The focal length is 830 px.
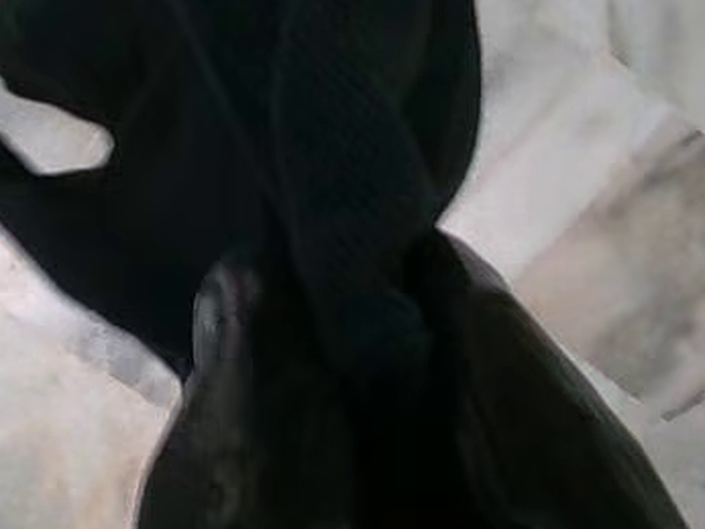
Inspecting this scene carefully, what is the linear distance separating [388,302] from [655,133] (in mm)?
1007

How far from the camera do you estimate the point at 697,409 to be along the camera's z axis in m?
1.07

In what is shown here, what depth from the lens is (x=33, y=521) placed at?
2.841ft

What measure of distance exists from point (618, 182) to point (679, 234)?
104mm

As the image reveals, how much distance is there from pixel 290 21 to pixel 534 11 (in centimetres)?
92.4

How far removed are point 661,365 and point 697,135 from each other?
0.28 metres

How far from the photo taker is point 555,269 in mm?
992

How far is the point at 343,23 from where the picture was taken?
74mm

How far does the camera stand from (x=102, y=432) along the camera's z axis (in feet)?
2.86

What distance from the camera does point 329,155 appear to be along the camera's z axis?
0.07 metres

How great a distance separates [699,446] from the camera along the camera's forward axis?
107.5 cm

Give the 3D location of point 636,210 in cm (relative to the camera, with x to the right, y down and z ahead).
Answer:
(32.7, -6.3, 100.8)

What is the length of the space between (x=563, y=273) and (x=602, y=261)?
5.0 centimetres

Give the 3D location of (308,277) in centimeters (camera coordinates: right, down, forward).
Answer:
(-0.4, 0.1, 6.8)

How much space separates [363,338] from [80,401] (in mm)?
858

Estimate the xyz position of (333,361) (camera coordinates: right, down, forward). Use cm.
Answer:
(-0.2, 0.7, 6.4)

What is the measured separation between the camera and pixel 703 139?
40.10 inches

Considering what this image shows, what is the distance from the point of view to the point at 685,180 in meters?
1.02
